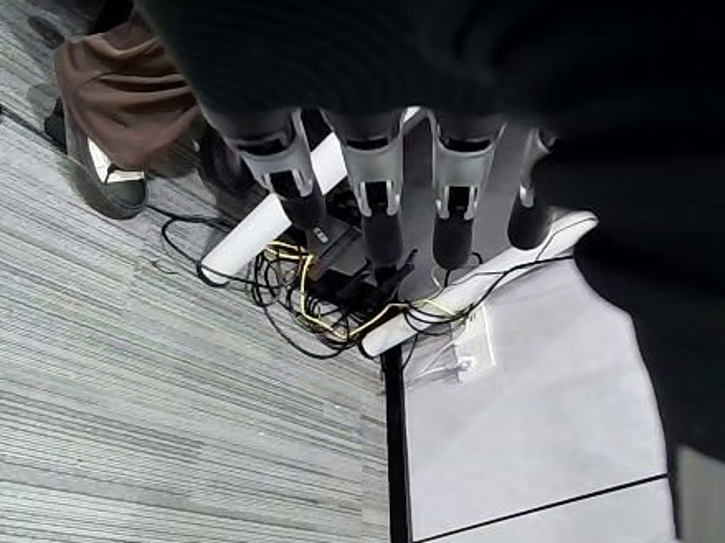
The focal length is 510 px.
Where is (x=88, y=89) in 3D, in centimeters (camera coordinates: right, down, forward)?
(-34.0, -22.3, 70.5)

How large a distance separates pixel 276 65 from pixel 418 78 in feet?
0.063

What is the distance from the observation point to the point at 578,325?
756 mm

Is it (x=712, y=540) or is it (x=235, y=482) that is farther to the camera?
(x=235, y=482)

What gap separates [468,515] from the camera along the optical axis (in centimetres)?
71.8

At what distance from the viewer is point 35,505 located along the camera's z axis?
1.741 feet

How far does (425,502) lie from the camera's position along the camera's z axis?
2.551 ft

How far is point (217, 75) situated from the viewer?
7.8cm

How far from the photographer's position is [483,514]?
70.2 centimetres

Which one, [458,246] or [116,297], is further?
[116,297]

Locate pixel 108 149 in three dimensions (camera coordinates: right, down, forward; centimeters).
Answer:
(-32.8, -15.5, 72.3)

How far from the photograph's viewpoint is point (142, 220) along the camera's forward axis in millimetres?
800

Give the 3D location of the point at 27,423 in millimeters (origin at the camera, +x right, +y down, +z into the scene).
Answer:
(-355, 164, 567)

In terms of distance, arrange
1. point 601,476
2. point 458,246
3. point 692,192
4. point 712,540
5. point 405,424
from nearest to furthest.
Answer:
point 692,192
point 712,540
point 458,246
point 601,476
point 405,424

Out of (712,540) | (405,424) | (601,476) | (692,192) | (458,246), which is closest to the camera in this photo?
(692,192)

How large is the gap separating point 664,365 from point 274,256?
2.863 ft

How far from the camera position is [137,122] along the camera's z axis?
0.713 meters

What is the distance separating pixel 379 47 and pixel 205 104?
0.113 feet

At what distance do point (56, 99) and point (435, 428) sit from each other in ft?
2.404

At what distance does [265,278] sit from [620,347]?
583 millimetres

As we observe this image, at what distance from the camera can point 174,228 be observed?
82.9 cm

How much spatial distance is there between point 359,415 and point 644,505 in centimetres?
48.1
